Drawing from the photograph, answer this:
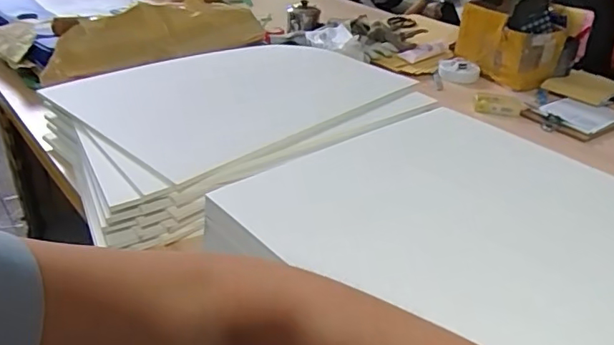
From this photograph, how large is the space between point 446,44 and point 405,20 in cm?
23.9

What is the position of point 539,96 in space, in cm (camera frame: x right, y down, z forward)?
(51.8, -17.0, 115.6)

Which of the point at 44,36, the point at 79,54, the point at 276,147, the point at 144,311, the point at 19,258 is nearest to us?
the point at 19,258

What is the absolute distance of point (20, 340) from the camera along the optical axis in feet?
0.813

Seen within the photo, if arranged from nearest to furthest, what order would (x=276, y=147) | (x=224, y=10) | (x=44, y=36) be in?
(x=276, y=147)
(x=44, y=36)
(x=224, y=10)

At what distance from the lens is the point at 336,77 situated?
1.084 m

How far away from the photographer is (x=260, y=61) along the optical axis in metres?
1.079

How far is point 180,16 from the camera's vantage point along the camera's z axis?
1.142 meters

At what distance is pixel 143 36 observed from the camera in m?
1.066

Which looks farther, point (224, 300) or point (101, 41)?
point (101, 41)

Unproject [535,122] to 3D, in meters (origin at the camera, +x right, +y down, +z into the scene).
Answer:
(0.458, -0.101, 1.038)

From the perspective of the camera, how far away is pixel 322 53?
1.082 m

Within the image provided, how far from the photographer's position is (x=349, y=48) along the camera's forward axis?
1219 millimetres

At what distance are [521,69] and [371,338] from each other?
1040 mm

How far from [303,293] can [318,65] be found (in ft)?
2.705

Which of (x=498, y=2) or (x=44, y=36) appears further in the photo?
(x=498, y=2)

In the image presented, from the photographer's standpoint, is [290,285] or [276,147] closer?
[290,285]

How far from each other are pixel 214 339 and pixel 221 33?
1.010 metres

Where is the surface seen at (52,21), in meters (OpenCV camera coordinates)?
(-0.544, -0.324, 1.108)

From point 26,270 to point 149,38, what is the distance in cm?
89.7

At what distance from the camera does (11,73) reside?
3.749 ft

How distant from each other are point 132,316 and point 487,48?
1132 mm

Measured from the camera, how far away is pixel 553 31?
3.782 ft
